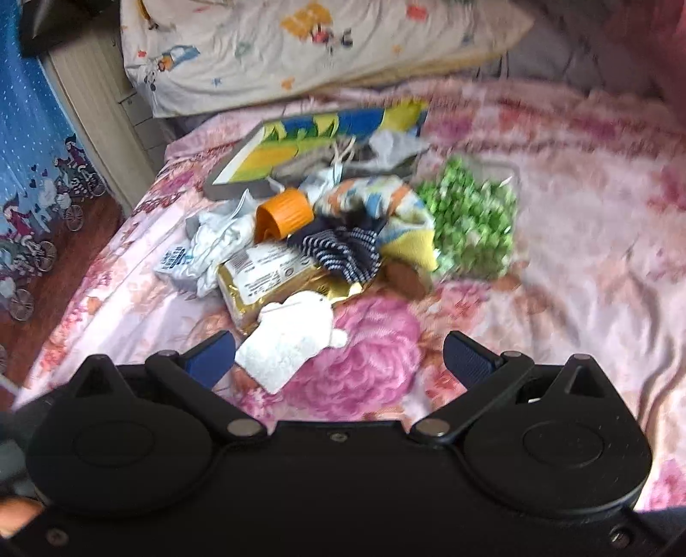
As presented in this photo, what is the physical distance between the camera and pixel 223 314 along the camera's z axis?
371 mm

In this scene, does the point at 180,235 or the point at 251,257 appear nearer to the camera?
the point at 251,257

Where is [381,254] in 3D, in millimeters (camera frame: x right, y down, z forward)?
(36, -21, 318)

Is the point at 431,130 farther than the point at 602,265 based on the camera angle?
Yes

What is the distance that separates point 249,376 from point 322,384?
0.076 metres

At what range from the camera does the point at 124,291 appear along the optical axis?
1.462 ft

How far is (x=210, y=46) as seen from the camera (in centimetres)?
59.8

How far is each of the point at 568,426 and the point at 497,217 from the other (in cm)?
30.8

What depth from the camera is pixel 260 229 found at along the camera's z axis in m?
0.346

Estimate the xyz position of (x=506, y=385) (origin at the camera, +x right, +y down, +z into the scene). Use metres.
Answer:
(0.042, 0.029, 0.071)

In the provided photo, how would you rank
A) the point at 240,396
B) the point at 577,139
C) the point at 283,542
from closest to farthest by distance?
the point at 283,542 → the point at 240,396 → the point at 577,139

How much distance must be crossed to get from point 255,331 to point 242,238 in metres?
0.103

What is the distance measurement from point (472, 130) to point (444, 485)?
2.047ft

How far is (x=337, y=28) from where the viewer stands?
0.536m

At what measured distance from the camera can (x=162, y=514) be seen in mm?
34

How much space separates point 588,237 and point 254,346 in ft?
1.417

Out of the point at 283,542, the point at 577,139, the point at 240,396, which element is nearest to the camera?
the point at 283,542

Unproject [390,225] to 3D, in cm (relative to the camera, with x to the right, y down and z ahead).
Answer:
(4.3, -4.9, 30.5)

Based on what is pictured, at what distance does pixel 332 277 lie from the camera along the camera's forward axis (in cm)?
33.3

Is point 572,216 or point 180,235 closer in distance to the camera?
point 572,216

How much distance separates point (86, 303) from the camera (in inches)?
17.31

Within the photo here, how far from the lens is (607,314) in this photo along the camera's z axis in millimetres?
264

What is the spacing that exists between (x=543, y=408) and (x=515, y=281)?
0.305 m
